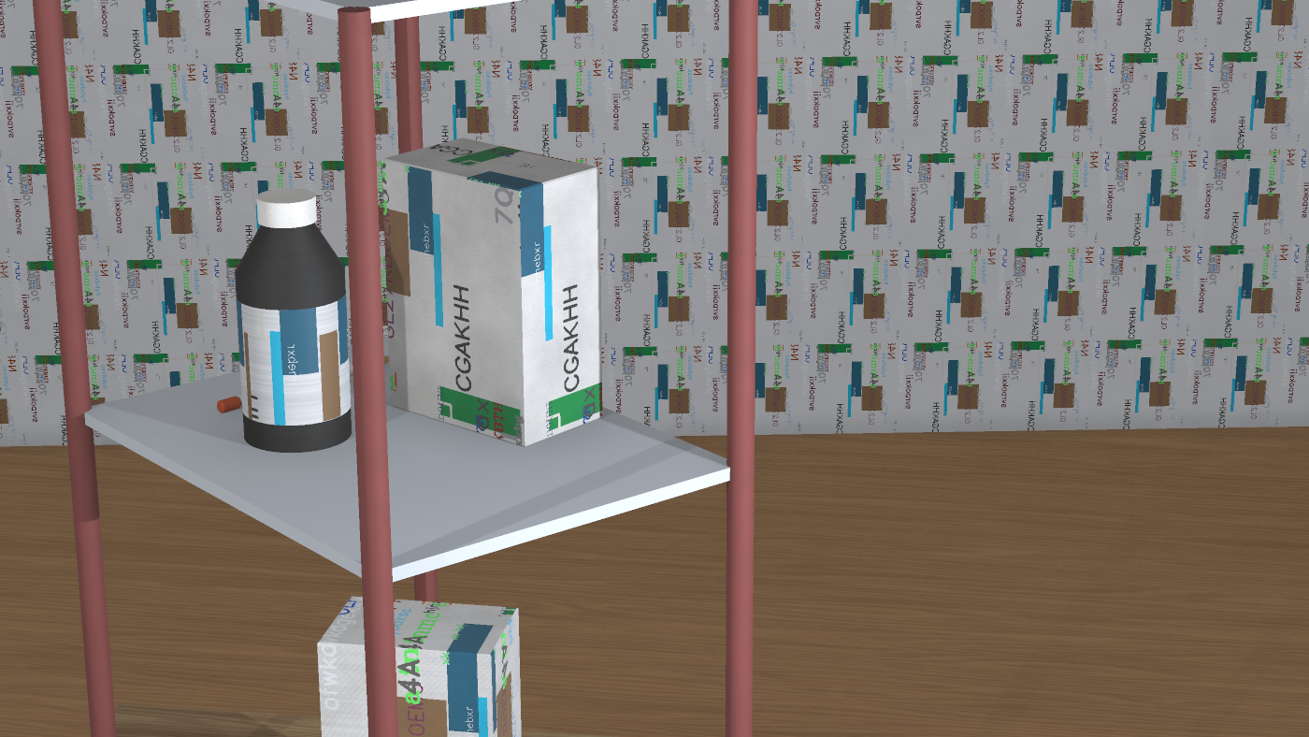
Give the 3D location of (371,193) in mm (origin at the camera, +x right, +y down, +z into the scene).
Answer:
(-123, -76, 1168)

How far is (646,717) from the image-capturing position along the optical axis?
11.030 ft

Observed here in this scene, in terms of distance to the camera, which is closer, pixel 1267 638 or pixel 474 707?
pixel 474 707

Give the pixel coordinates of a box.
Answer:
(494, 289)

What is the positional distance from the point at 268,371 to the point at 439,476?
106 mm

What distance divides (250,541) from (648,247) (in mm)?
796

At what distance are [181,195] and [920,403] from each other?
4.009 ft

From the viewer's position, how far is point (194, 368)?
427.1 cm

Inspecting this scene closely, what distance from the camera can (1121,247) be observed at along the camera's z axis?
4257mm

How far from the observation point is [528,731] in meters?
1.675

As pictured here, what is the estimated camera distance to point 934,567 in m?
3.816

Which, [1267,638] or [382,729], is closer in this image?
[382,729]

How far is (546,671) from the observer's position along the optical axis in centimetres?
349.1

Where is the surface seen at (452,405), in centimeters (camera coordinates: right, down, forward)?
(-10.7, 2.0, 141.5)

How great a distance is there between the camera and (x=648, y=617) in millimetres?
3653

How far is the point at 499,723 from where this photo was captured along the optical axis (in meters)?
1.441

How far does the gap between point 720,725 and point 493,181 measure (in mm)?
2063

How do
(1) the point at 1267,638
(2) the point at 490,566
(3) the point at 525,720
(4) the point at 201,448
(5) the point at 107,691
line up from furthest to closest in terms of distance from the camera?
(2) the point at 490,566, (1) the point at 1267,638, (3) the point at 525,720, (5) the point at 107,691, (4) the point at 201,448
